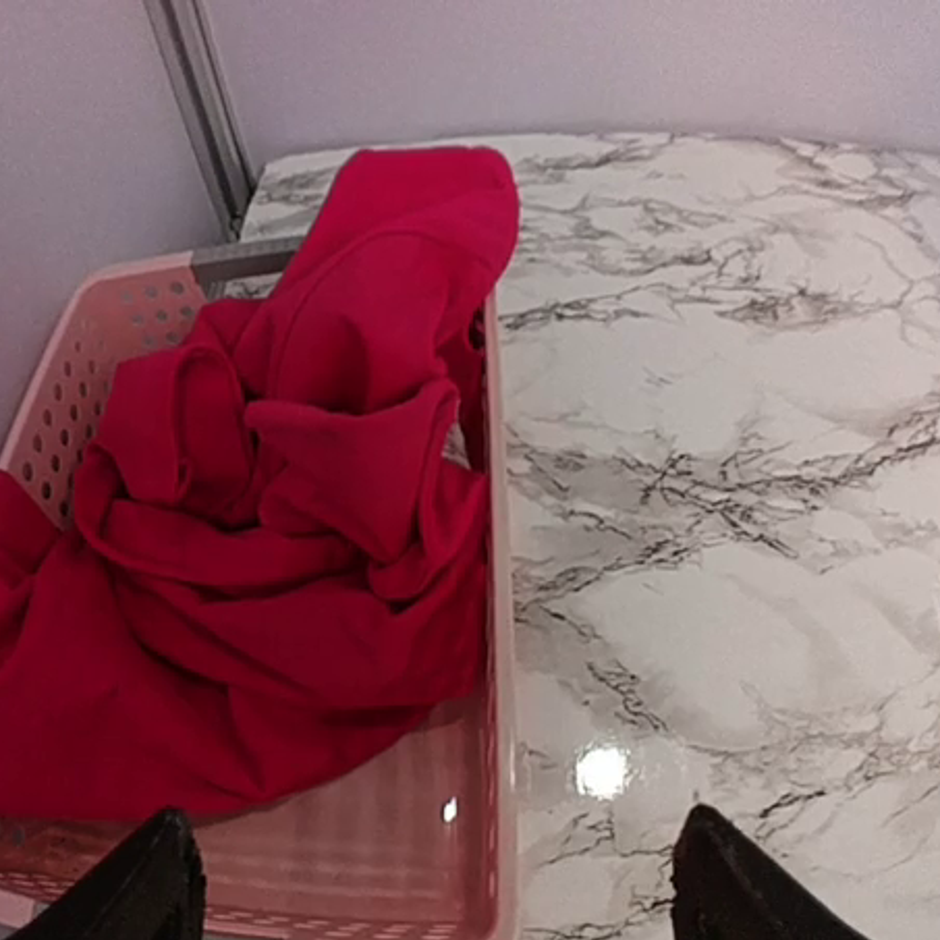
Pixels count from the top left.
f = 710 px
To widen the gripper's gap from the basket at (372,880), is a move to the left or to the right needed? right
Please indicate whether the gripper jaws are to the right or left of the red cloth at (258,606) in the image. right
Up or down: where is the red cloth at (258,606) in the image relative to the basket at (372,880)? up
